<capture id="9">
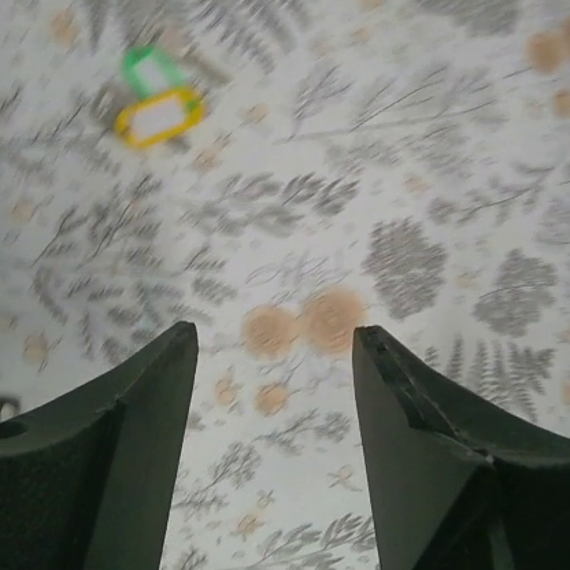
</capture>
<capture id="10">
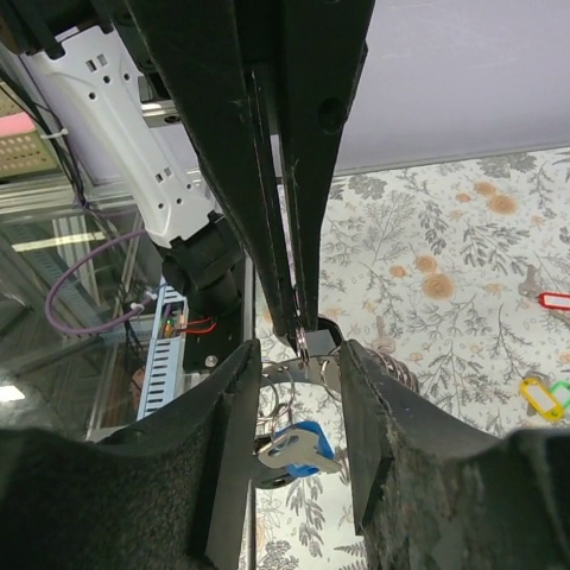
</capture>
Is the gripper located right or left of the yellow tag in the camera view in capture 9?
right

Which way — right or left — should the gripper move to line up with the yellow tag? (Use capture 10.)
right

